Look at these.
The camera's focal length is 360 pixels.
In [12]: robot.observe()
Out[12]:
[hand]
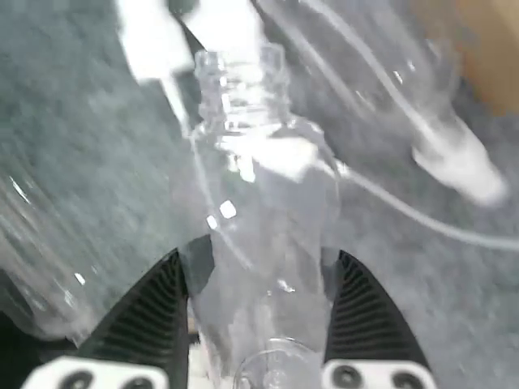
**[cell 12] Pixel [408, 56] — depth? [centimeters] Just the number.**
15.2

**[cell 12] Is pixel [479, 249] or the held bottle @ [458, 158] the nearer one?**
held bottle @ [458, 158]

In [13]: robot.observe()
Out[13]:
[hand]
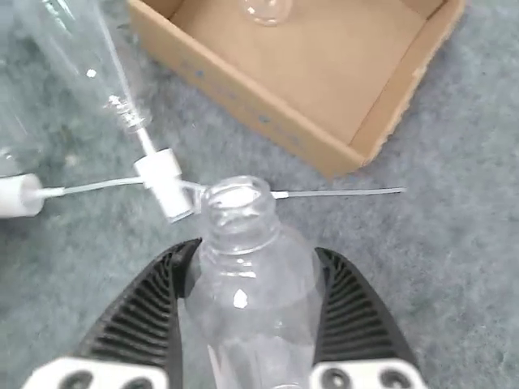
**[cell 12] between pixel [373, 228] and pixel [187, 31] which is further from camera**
pixel [373, 228]

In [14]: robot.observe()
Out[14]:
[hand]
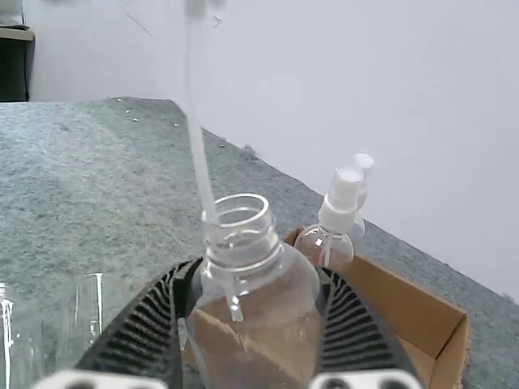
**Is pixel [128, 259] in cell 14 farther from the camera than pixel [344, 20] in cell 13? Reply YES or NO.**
YES.

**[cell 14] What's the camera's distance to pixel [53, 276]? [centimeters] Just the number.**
29.2

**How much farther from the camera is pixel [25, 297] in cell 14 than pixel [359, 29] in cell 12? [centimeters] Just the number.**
11.8

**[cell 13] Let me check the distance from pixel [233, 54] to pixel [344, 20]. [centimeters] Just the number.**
9.3

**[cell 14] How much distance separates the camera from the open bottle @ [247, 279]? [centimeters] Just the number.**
10.3

